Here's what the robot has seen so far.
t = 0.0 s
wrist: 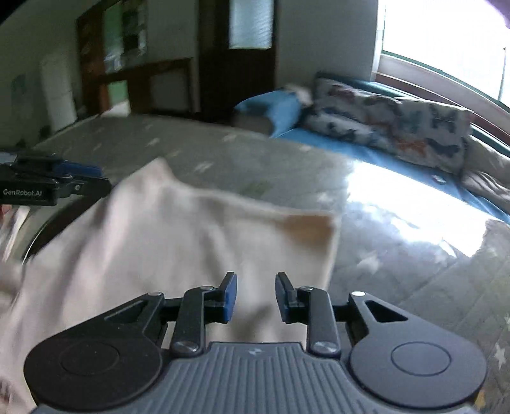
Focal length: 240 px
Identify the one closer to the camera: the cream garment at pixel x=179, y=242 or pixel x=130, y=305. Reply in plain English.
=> Pixel x=130, y=305 is nearer.
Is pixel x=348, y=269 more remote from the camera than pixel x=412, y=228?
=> Nope
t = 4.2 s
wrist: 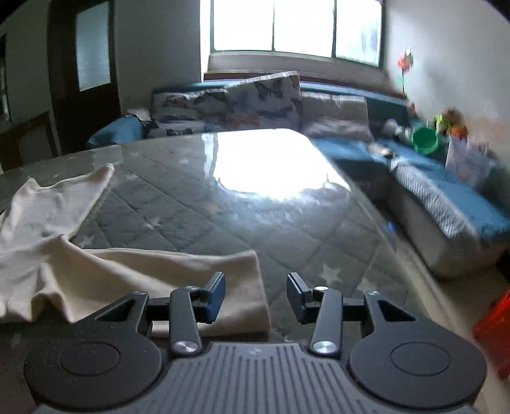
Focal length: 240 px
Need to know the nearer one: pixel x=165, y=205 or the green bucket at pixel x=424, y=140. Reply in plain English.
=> Pixel x=165, y=205 is closer.
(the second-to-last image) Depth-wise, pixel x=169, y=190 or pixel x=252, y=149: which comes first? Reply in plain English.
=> Pretty sure it's pixel x=169, y=190.
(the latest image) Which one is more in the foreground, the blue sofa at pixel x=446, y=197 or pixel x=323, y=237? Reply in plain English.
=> Pixel x=323, y=237.
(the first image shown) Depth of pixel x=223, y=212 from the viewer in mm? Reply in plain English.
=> Pixel x=223, y=212 sits about 247mm away.
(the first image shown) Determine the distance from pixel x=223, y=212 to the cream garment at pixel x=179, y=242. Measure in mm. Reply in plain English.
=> I get 58mm.
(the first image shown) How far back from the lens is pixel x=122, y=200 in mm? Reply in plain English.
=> About 236mm.
